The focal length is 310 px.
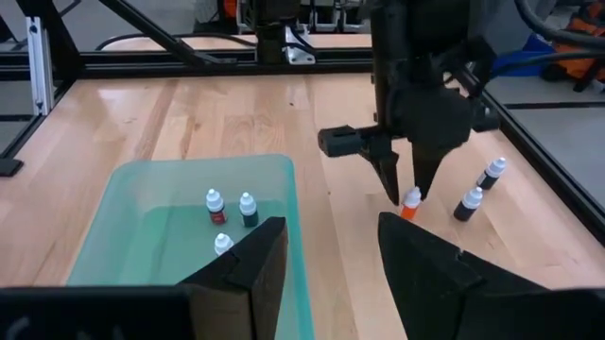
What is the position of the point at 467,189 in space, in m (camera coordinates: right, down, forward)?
(0.214, 0.025, 0.398)

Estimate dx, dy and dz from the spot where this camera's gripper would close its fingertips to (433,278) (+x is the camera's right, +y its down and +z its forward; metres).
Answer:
(0.019, 0.006, -0.040)

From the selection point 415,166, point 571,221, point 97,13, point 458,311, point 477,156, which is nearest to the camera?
point 458,311

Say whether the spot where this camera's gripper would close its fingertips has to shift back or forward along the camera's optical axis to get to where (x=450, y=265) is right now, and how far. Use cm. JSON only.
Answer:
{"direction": "back", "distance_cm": 4.3}

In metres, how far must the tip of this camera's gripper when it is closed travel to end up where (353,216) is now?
0.261

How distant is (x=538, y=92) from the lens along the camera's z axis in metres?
2.199

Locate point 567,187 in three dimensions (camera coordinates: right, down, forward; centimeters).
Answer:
(33.3, 2.1, 38.2)

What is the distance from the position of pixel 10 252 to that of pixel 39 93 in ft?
0.950

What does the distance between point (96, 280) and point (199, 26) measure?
2652mm

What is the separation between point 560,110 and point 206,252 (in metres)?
2.549

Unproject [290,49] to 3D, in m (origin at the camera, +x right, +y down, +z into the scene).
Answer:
(-0.027, -0.234, 0.588)

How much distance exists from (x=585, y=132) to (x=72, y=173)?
2.519 meters

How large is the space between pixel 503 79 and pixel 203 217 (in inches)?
104.77

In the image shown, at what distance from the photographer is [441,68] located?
26.0cm

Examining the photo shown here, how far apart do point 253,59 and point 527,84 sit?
2.486 meters

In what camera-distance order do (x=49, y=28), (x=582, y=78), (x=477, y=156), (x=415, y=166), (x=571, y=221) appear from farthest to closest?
(x=582, y=78), (x=49, y=28), (x=477, y=156), (x=571, y=221), (x=415, y=166)

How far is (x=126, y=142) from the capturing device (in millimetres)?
442

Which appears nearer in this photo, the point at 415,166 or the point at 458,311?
the point at 458,311

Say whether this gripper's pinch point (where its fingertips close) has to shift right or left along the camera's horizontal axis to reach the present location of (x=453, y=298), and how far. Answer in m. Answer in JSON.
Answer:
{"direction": "right", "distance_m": 0.020}

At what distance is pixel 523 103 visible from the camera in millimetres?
2076

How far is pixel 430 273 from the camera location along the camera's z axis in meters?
0.070

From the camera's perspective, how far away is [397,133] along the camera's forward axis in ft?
0.977

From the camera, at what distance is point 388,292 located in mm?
299

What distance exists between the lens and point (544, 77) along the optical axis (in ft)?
7.688

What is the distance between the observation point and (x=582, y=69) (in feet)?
7.121

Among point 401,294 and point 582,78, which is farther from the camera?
point 582,78
